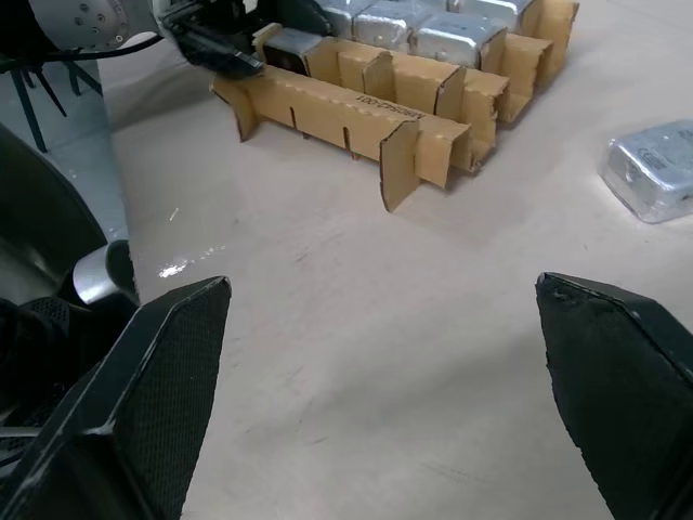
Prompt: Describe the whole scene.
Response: Two black gripper fingers are spread open over a pale, lightly scuffed table. Toward the top, interlocking cardboard dividers stand among several shiny silver packages, with another package lying apart on the right. Part of some robotic equipment with a black cable is visible at the upper left.

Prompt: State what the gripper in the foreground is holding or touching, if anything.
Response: Nothing; its fingers are open and empty

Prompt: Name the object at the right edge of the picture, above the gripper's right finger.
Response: A silvery package in clear plastic wrap

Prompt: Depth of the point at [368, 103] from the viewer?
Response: I'd say 9.5 in.

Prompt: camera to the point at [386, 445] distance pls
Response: 6.6 in.

